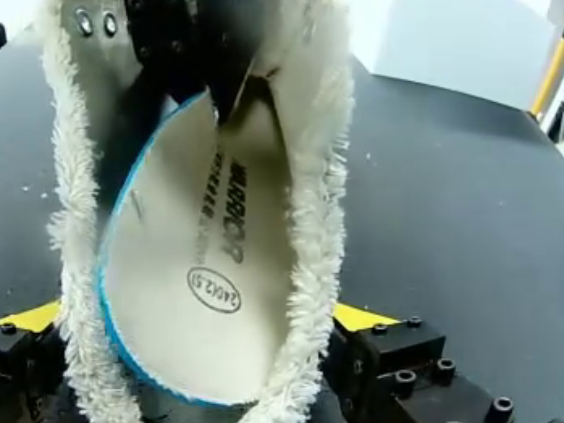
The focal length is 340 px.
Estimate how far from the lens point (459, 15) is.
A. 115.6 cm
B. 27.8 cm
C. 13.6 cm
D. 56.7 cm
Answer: B
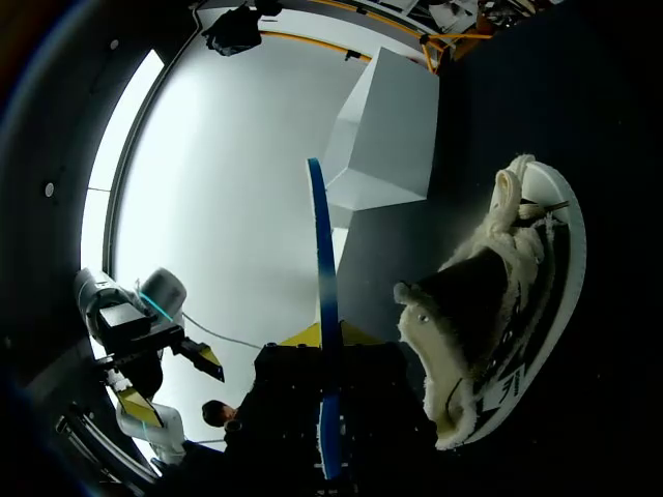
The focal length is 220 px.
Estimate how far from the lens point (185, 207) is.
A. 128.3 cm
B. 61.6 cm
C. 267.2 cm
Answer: A
